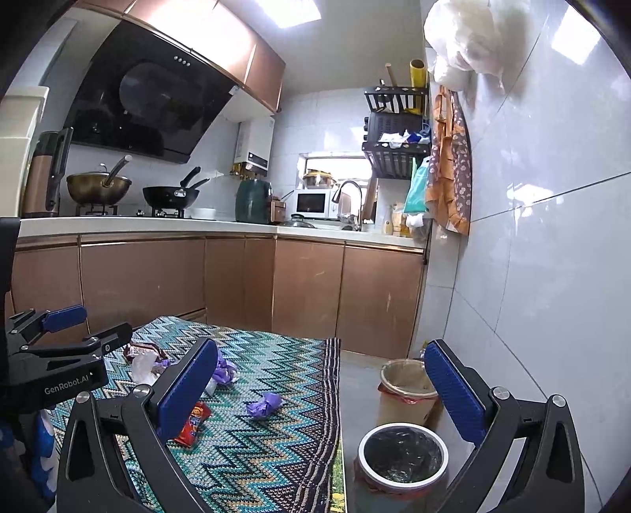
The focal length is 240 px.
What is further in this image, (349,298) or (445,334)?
(349,298)

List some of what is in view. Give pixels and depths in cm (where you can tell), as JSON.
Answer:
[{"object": "tan lined wastebasket", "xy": [406, 391]}, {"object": "red wrapper", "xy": [193, 424], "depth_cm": 28.2}, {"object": "lilac ball", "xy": [265, 405], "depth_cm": 35.4}]

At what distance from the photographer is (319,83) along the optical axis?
5.743 ft

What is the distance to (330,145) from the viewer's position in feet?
6.402

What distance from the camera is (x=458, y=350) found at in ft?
2.462

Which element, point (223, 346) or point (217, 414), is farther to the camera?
point (223, 346)

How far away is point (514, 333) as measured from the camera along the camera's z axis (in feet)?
1.199

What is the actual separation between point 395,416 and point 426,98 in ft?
5.462

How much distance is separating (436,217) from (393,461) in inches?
38.07

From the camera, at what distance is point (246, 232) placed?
123.3 centimetres

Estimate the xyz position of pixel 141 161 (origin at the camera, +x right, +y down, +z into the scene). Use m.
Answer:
(-1.024, -0.607, 1.008)

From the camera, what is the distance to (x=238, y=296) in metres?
1.231

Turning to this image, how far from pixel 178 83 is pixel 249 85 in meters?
0.509

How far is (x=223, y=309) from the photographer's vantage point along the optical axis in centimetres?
112.6

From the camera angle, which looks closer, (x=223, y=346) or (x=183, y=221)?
(x=223, y=346)

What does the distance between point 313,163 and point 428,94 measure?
123.4 centimetres

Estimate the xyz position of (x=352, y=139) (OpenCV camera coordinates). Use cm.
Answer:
(27.1, -112.1, 189.0)

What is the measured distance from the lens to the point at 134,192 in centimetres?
101.8
